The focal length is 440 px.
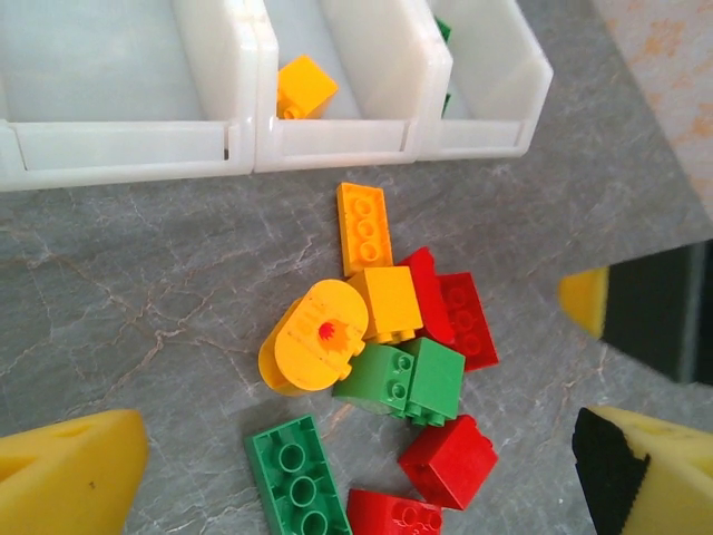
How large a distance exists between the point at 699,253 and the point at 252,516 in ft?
0.754

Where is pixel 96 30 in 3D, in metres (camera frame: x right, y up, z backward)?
(-0.154, 0.144, -0.262)

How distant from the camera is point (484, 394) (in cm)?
29.8

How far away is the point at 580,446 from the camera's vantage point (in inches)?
3.56

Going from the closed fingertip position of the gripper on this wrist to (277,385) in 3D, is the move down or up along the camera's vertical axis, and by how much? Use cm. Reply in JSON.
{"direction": "down", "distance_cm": 2.6}

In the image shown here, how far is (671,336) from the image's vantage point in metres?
0.182

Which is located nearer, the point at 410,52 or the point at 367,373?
the point at 367,373

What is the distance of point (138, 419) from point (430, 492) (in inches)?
7.66

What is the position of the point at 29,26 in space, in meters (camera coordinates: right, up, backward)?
(-0.181, 0.136, -0.245)

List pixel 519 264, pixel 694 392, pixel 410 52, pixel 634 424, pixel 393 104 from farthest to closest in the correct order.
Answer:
pixel 694 392 > pixel 519 264 > pixel 393 104 > pixel 410 52 > pixel 634 424

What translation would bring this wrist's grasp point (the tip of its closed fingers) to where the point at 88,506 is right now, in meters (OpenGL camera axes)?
(-0.048, -0.007, 0.017)

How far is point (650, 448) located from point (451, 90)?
383 mm

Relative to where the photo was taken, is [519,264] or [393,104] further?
[519,264]

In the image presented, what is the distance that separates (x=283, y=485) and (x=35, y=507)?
0.158 meters

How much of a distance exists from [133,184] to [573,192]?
0.394 m

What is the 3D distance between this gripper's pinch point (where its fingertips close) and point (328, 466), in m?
0.132

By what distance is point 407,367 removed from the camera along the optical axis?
0.794 ft

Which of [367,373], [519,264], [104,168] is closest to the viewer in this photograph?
[104,168]

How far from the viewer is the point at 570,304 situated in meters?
0.223

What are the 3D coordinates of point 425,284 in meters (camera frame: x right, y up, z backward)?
(0.045, -0.010, -0.268)

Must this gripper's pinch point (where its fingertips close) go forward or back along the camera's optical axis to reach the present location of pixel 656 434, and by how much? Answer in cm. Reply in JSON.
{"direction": "back", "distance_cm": 1.8}

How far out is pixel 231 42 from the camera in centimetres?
21.7

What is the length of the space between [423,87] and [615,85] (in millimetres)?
440

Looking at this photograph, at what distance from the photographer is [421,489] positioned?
24.7 cm

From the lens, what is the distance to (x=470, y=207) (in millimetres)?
358

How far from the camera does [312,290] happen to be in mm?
232

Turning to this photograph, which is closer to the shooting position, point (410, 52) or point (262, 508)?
point (262, 508)
